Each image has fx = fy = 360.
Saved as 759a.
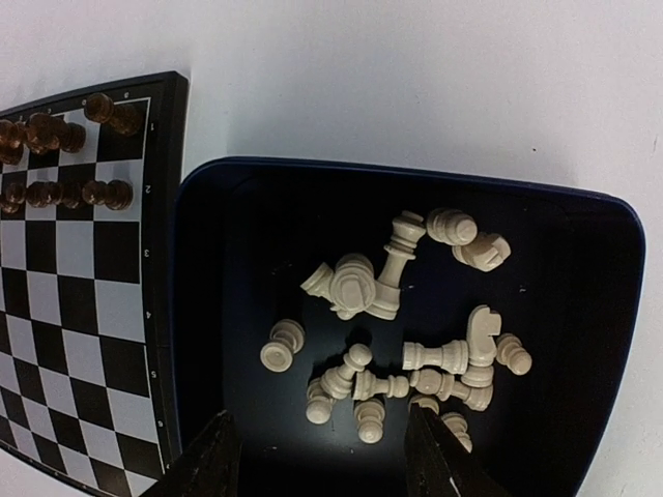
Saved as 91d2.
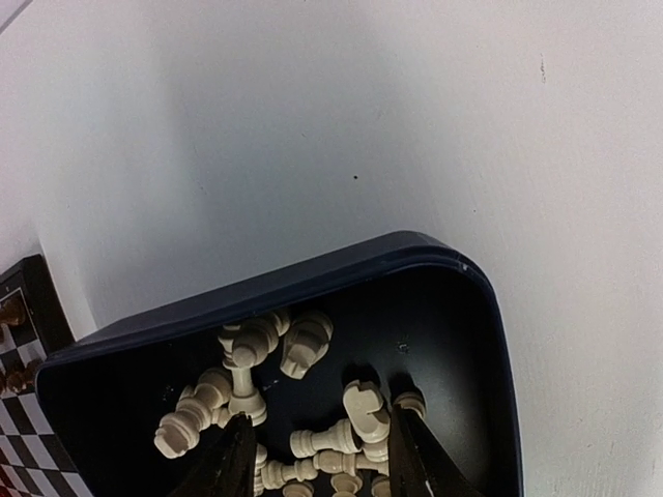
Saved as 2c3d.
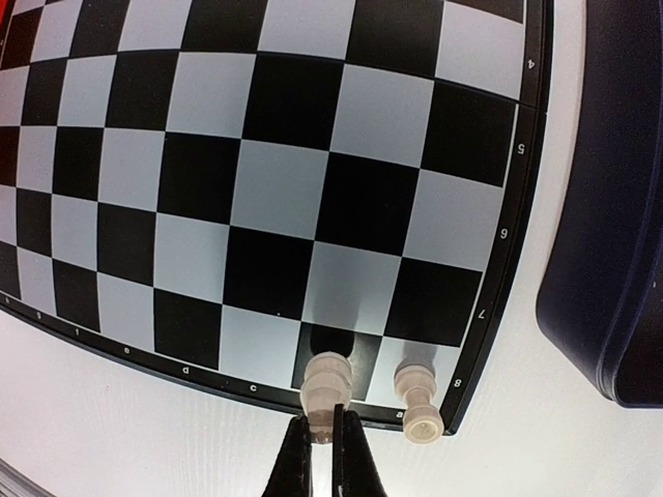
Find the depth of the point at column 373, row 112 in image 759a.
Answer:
6.4 in
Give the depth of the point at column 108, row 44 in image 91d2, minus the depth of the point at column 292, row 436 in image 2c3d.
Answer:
2.7 in
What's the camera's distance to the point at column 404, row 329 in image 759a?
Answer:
6.6 in
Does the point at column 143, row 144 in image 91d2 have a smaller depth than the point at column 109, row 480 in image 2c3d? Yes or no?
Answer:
yes
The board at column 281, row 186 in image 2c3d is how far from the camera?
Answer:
4.8 in
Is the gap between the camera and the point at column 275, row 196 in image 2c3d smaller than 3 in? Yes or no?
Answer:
no
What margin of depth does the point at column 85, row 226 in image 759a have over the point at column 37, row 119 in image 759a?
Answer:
1.5 in
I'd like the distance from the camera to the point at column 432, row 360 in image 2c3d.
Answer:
5.2 in
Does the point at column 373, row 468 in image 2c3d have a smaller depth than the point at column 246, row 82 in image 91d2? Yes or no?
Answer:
yes
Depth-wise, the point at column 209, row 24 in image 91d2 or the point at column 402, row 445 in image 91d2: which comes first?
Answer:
the point at column 402, row 445 in image 91d2
